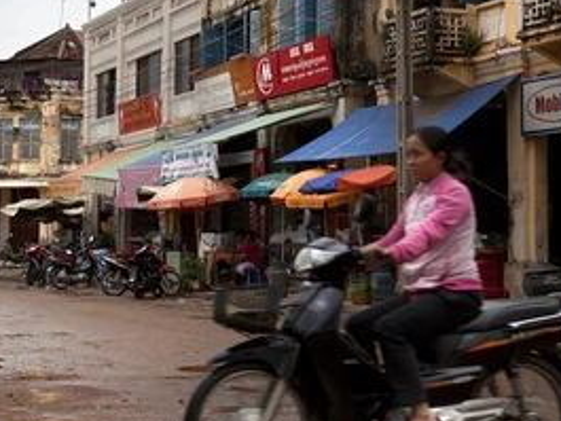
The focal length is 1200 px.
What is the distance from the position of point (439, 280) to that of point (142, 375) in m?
5.38

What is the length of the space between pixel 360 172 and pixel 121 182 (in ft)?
38.4

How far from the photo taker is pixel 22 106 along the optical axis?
55.8m

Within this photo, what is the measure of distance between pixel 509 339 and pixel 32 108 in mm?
51690

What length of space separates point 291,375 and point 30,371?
229 inches

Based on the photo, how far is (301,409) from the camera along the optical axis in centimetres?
575

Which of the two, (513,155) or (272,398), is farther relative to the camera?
(513,155)

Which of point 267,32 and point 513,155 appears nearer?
point 513,155

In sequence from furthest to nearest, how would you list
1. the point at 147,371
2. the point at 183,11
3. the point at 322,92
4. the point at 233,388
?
the point at 183,11 → the point at 322,92 → the point at 147,371 → the point at 233,388

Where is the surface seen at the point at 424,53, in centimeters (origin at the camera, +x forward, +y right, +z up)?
(2187, 261, 285)

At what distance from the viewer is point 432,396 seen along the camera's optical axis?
5849 millimetres

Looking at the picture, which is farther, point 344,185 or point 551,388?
point 344,185

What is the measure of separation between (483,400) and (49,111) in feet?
168

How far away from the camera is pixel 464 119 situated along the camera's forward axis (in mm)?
20702

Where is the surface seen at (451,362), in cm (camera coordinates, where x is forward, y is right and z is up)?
(591, 82, -73)

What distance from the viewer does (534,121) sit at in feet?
66.8

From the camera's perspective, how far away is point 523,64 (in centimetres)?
2084

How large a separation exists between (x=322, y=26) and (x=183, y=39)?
30.4 ft

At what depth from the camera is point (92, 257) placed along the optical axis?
31.1 metres

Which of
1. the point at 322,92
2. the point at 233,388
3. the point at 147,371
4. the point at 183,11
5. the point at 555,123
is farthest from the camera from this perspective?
the point at 183,11

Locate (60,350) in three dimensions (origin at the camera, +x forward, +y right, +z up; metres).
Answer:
(13.12, -2.40, -1.52)

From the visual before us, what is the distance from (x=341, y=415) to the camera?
18.6 feet

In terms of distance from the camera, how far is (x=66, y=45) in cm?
6005
